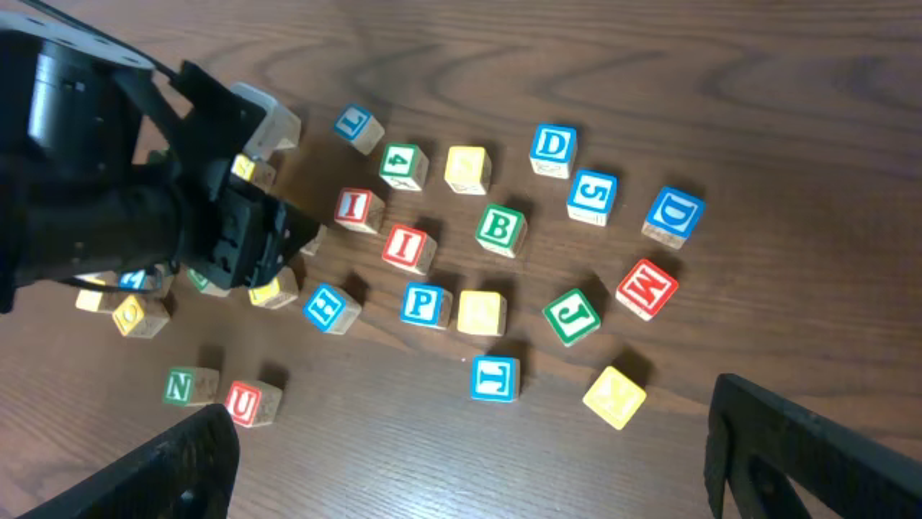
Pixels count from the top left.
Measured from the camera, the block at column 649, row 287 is 316 millimetres away.
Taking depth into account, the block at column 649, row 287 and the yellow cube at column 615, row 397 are 76 millimetres apart.
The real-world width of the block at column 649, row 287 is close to 29 millimetres.
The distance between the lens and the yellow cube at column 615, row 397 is 307 millimetres.
